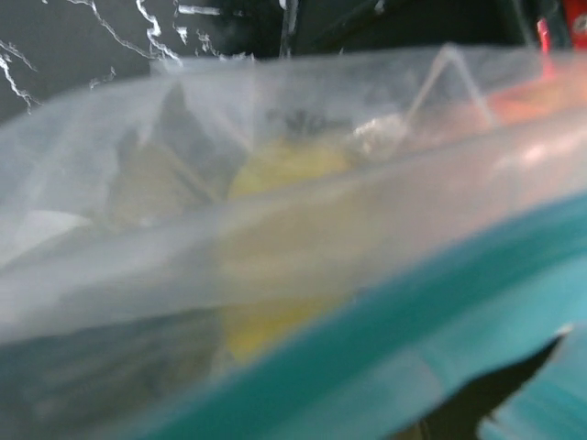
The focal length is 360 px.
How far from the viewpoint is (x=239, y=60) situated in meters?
0.16

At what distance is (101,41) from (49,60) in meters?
0.02

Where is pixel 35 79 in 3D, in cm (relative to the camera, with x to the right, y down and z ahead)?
(-11.0, -6.1, 15.0)

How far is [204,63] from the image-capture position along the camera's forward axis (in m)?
0.16

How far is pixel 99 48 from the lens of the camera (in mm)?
153

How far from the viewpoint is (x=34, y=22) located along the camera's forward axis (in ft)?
0.48

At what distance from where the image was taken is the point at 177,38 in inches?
6.19

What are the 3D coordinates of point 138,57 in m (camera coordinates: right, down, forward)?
(-0.068, -0.073, 0.156)

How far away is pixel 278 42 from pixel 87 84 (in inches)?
3.39

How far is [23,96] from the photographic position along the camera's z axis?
150 mm

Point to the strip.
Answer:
(385, 339)

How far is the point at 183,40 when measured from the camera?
6.21 inches

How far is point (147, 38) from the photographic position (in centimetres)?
15.5
